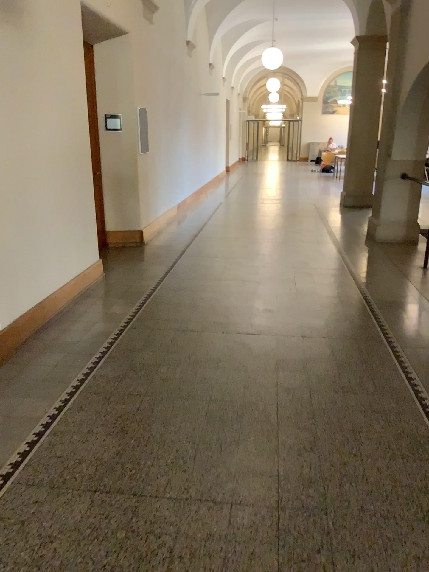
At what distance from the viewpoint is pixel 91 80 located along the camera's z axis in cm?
482

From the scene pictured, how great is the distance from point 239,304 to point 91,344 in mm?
1419

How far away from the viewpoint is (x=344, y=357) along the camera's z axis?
3354 mm

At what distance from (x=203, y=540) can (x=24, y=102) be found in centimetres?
307

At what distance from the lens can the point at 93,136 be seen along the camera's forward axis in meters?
4.90

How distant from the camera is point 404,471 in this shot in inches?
87.6

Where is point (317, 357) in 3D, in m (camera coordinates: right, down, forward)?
(0.73, 0.55, 3.36)

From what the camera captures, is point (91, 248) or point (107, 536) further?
point (91, 248)

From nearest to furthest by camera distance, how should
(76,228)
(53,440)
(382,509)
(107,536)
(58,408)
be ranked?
(107,536)
(382,509)
(53,440)
(58,408)
(76,228)

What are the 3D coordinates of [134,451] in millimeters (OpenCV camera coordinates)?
(-395, 853, 2375)

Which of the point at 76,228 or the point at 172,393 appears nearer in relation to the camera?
the point at 172,393

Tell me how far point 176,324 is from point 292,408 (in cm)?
147

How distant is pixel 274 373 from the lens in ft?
10.3

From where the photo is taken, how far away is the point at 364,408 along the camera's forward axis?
2.73 m

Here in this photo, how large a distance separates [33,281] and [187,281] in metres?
1.71

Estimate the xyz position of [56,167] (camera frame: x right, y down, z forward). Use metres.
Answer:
(-1.32, -0.94, 4.00)

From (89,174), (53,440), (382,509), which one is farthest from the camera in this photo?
(89,174)

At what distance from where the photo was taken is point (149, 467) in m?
2.26

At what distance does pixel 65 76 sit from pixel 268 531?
3.86 m

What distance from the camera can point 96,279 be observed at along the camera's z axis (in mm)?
4949

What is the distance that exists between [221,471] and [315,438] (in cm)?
55

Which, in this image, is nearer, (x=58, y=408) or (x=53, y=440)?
(x=53, y=440)

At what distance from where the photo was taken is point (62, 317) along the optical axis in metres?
4.04
